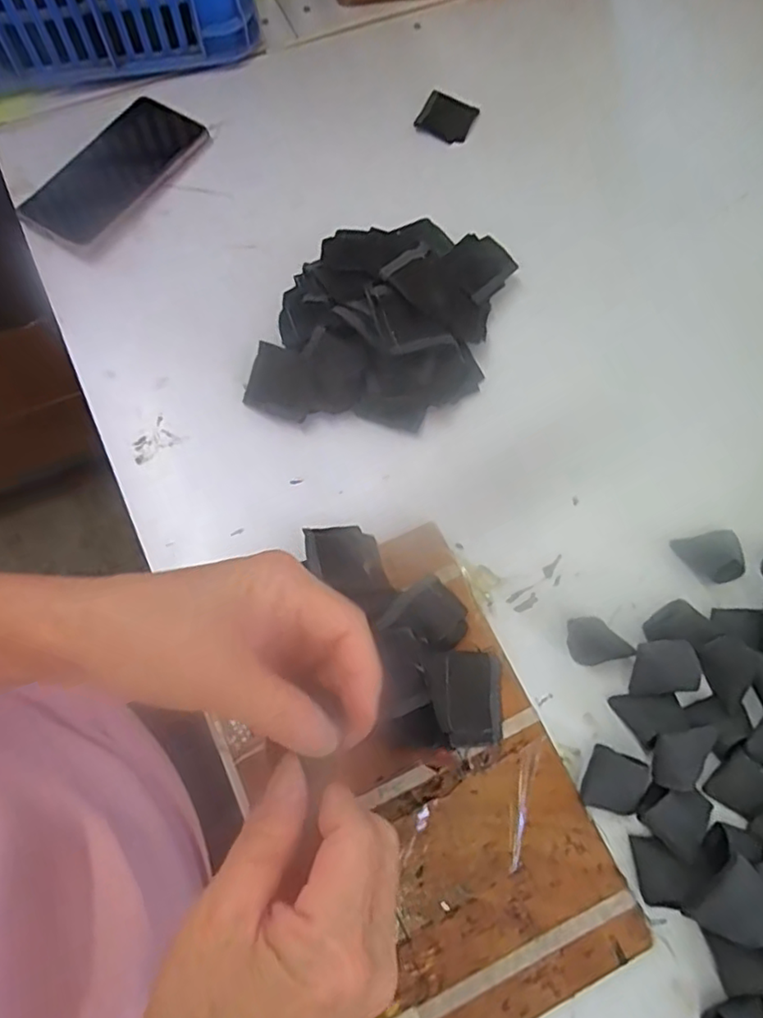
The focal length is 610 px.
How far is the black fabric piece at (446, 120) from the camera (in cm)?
56.0
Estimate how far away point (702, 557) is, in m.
0.415
